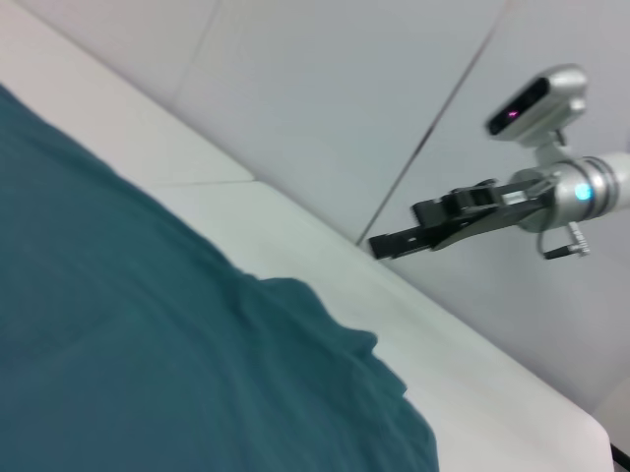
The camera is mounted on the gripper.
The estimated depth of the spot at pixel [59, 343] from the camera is 375 millimetres.
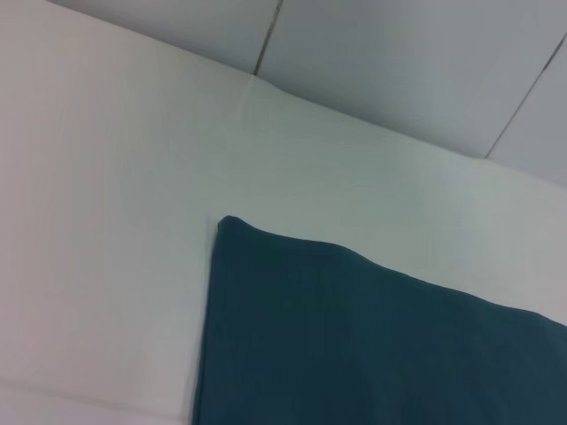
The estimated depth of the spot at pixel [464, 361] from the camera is 425 millimetres.
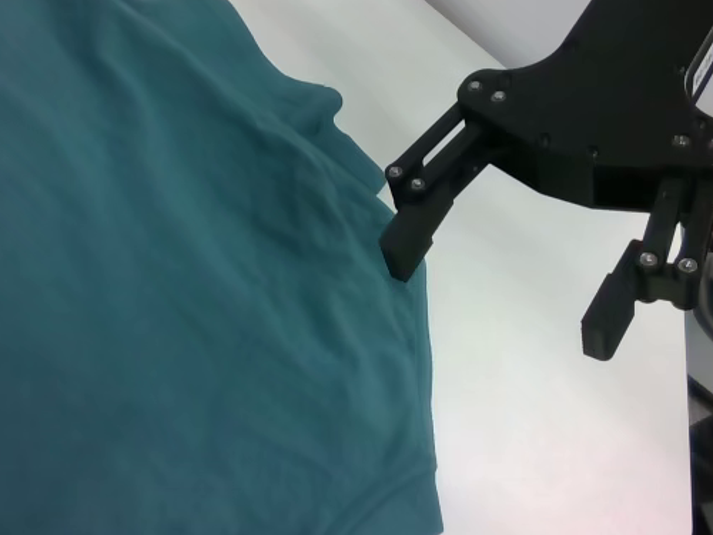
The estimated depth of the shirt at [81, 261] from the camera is 334 millimetres.
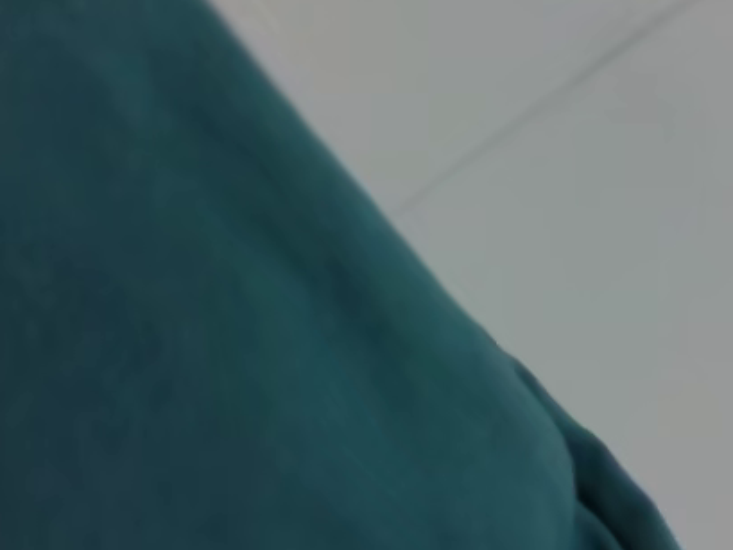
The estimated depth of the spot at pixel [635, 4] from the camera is 808 millimetres.
